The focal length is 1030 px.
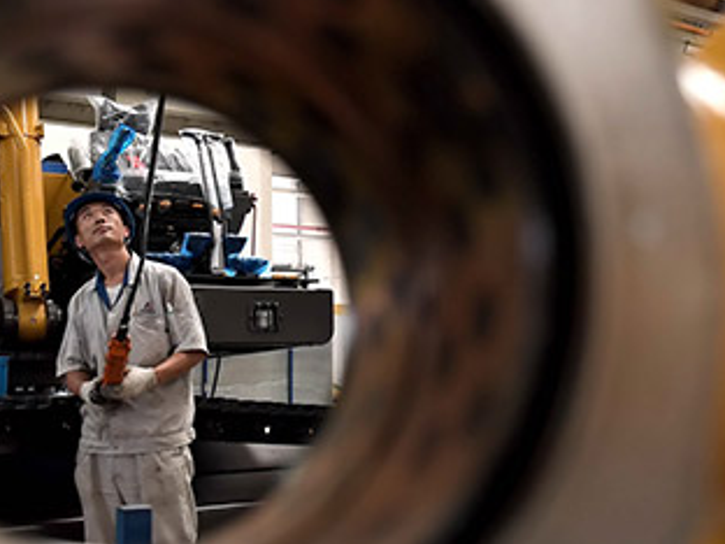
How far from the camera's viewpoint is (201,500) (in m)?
3.26

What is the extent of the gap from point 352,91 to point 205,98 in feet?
0.44

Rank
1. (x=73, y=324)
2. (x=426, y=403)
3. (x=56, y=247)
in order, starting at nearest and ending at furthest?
(x=426, y=403)
(x=73, y=324)
(x=56, y=247)

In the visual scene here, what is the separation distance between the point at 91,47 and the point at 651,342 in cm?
26

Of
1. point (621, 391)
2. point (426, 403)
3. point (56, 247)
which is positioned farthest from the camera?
point (56, 247)

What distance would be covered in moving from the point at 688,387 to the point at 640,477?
0.08ft

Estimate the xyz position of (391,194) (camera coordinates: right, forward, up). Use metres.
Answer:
(0.01, 0.39, 0.03)

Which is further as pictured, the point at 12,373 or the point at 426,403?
the point at 12,373

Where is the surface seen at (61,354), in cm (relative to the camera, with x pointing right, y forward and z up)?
(-82, 281, -22)

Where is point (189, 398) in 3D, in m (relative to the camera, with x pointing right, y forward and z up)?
(-0.47, 2.80, -0.34)

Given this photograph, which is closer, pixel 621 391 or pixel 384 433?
pixel 621 391

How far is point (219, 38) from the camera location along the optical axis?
1.30 ft

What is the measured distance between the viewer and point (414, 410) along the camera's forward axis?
0.34 metres

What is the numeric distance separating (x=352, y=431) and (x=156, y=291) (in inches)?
96.1

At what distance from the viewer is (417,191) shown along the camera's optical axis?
36cm

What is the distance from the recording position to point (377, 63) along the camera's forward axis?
33cm

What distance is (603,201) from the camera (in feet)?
0.79

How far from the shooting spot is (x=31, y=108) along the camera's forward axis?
124 inches

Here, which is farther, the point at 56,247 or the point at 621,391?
the point at 56,247

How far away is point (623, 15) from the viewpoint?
10.0 inches

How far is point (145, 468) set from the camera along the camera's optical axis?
2694 mm

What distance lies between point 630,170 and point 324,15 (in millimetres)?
128

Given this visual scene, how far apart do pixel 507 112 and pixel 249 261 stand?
320cm
